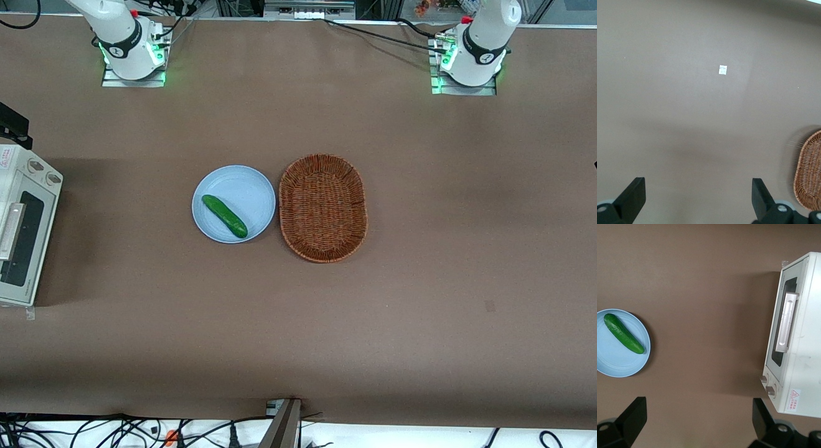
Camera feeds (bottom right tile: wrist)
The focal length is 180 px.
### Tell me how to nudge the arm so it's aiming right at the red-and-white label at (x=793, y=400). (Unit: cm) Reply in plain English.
It needs 18.8 centimeters right and 12.3 centimeters down.

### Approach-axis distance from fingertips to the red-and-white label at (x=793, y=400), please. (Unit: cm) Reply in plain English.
23.9 centimeters or so.

